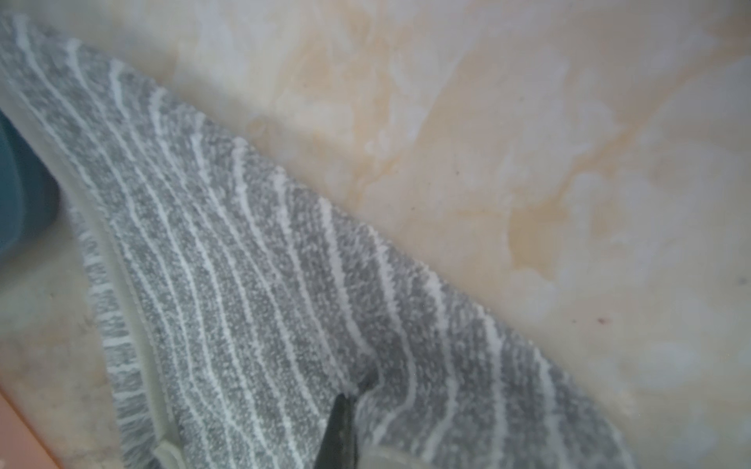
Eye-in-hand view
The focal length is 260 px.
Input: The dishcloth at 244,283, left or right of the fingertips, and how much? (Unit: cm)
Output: Left 4.9 cm
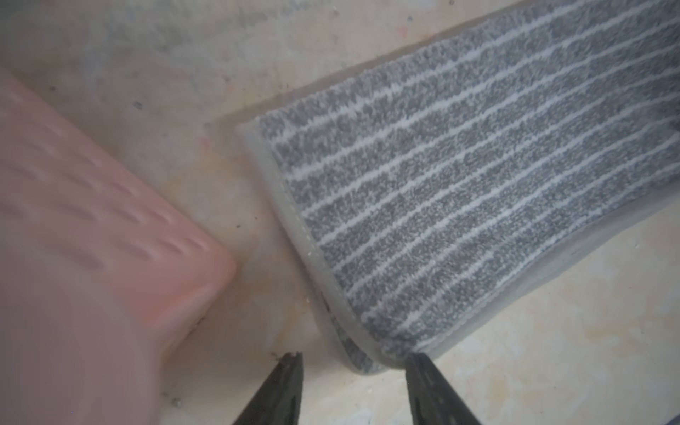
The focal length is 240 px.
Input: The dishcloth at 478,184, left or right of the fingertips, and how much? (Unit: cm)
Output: Right 6.5 cm
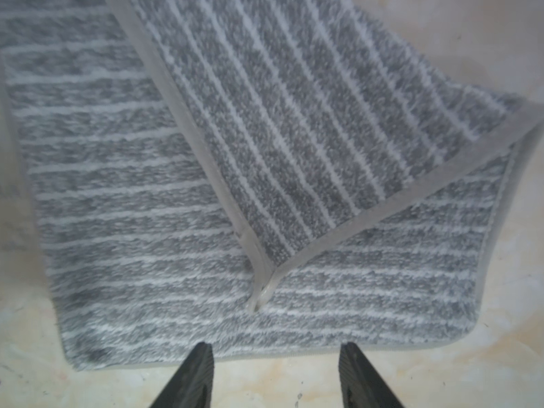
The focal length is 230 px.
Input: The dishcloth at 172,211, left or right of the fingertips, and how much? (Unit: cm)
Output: Left 6.0 cm
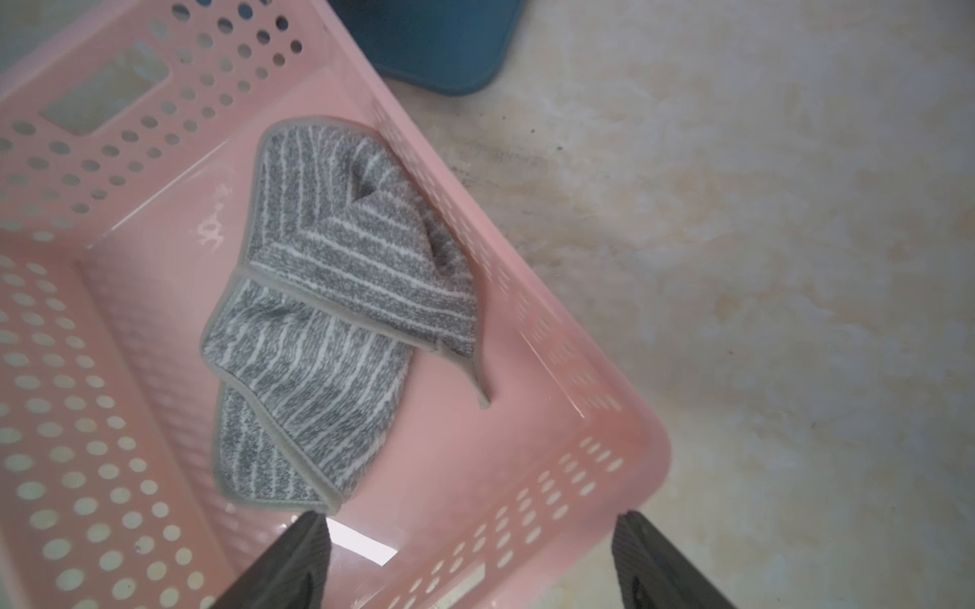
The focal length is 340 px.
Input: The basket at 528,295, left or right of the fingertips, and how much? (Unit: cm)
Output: Right 1.9 cm
